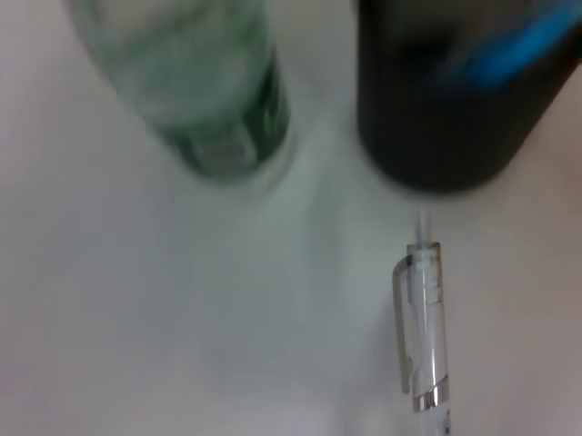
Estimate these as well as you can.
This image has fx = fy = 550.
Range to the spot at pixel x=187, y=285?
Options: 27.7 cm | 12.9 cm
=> 27.7 cm
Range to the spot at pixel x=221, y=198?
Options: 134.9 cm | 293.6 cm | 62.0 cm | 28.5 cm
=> 28.5 cm
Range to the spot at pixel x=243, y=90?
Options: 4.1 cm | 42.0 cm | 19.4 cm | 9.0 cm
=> 19.4 cm
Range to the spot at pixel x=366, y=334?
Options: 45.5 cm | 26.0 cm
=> 26.0 cm
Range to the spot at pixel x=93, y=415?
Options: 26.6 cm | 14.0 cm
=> 26.6 cm
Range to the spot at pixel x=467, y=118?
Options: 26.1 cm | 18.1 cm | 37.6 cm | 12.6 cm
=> 18.1 cm
